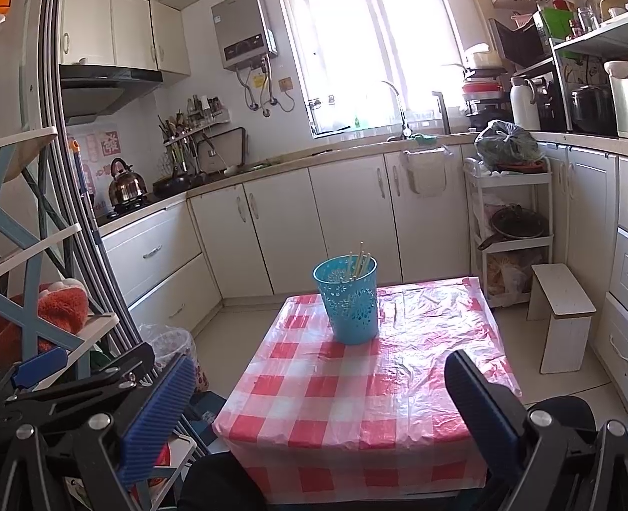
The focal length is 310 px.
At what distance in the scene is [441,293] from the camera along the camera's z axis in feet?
2.396

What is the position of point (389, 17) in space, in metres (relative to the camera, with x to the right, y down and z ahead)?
(0.489, -1.610, 1.564)

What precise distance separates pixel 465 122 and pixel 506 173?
0.841m

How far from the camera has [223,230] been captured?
1.718m

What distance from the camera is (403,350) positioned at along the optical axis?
0.577 metres

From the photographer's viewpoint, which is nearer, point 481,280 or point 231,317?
point 481,280

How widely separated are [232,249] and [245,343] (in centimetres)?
55.8

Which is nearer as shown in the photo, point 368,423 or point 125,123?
point 368,423

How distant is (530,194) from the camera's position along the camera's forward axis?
3.924ft

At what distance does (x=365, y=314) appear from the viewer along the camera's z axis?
0.608 meters

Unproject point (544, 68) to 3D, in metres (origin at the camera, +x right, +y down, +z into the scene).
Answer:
(1.109, -0.933, 0.970)

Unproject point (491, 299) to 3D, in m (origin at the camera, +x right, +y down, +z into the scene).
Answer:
(0.805, 0.192, 1.223)

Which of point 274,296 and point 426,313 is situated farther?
point 274,296

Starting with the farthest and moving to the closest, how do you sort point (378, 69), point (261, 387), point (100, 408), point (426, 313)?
1. point (378, 69)
2. point (426, 313)
3. point (261, 387)
4. point (100, 408)

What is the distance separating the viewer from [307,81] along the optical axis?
6.065 ft

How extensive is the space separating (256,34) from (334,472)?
2147mm

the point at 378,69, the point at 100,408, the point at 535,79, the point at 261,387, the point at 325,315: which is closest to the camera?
the point at 100,408

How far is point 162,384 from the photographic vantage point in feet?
0.293

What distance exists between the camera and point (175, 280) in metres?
1.531

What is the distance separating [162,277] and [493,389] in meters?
1.595

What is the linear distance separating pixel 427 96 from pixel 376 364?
180.0cm

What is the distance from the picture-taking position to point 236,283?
1.843 m

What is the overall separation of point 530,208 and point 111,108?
2511 mm
